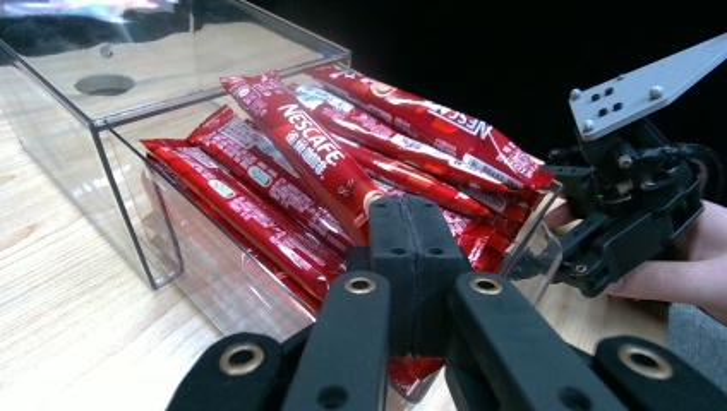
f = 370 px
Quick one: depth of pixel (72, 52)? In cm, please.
27.3 centimeters
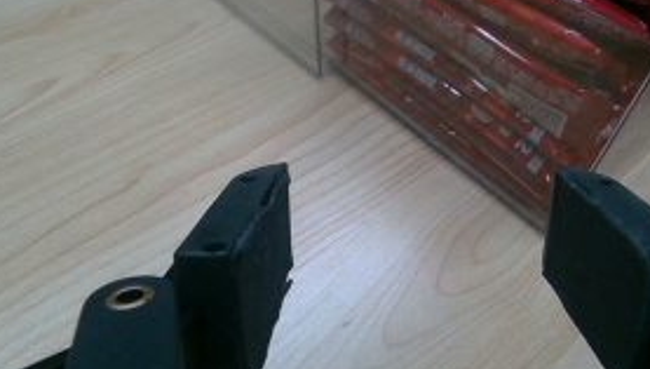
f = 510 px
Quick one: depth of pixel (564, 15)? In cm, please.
16.0 centimeters
